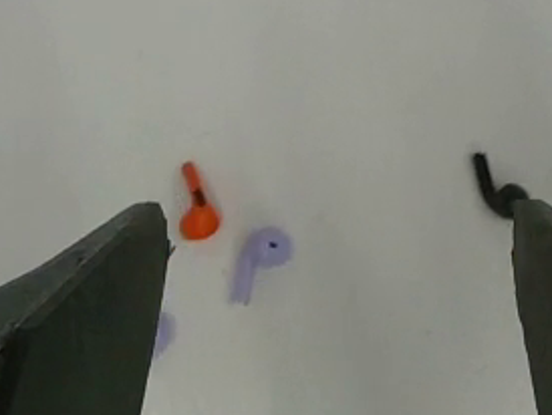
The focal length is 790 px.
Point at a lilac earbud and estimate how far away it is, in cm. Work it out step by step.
Pixel: (266, 248)
Edges: (232, 286), (283, 232)
Apparent size = √((283 − 232)² + (286 − 232)²) = 74 px
Physical size ≈ 2.9 cm
Distance from the camera = focal length × physical size / apparent size = 790 × 2.9 / 74 = 31.0 cm
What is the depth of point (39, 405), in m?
0.09
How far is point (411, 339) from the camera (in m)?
0.31
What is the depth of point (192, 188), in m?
0.31
